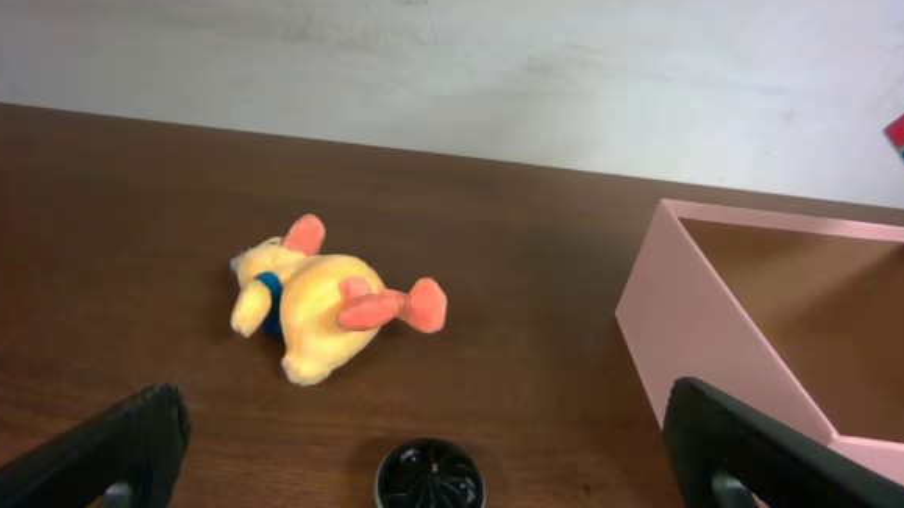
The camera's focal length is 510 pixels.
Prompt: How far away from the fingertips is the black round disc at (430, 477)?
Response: 6.5 inches

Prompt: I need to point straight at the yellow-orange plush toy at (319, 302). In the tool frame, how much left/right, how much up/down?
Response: 2.4 inches left / 3.8 inches down

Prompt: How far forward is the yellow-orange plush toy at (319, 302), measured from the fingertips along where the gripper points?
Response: 6.8 inches

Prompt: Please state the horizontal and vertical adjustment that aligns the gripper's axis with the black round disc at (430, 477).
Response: 0.1 inches right / 5.5 inches down

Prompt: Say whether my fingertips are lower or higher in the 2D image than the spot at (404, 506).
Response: higher

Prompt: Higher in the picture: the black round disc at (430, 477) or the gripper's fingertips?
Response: the gripper's fingertips

